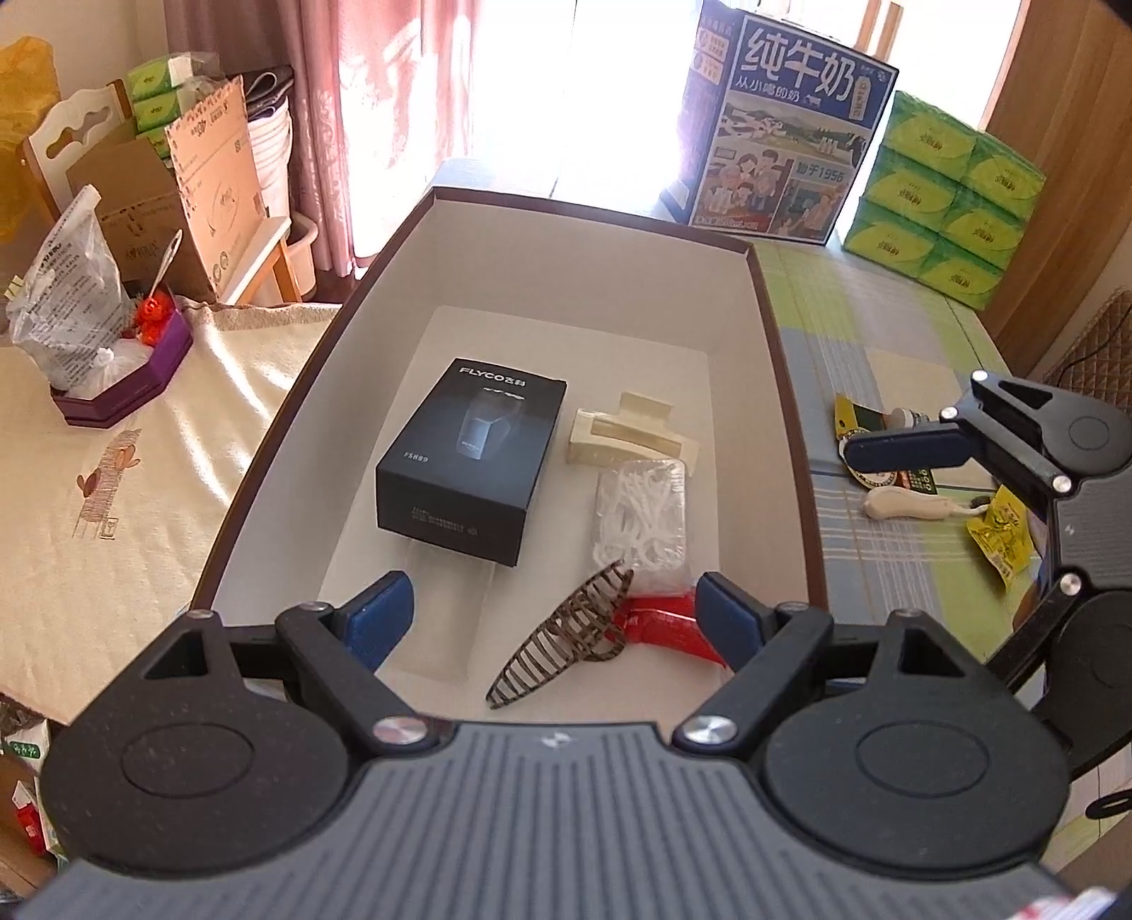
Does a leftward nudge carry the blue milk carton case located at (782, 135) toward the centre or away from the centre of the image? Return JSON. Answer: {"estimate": "toward the centre"}
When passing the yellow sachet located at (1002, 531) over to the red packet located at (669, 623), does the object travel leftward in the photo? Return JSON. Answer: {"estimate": "yes"}
